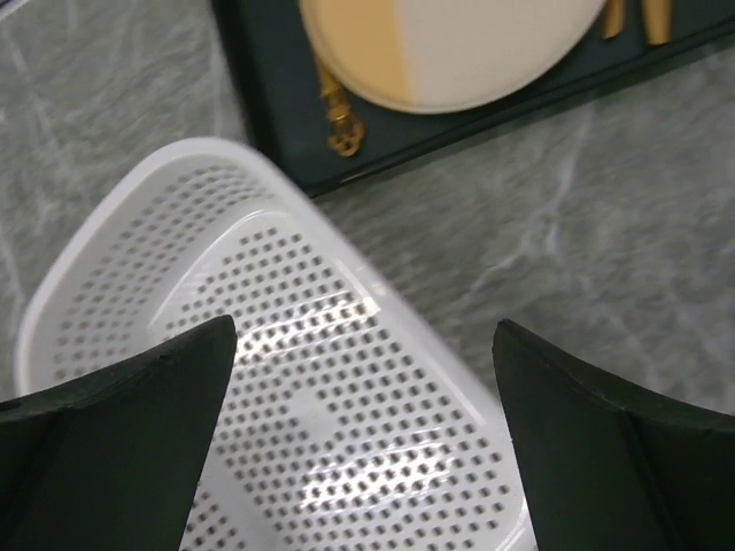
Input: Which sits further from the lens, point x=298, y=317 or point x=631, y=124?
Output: point x=298, y=317
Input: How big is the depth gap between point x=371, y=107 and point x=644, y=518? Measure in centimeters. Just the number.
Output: 25.4
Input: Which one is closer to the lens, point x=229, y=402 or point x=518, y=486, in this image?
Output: point x=518, y=486
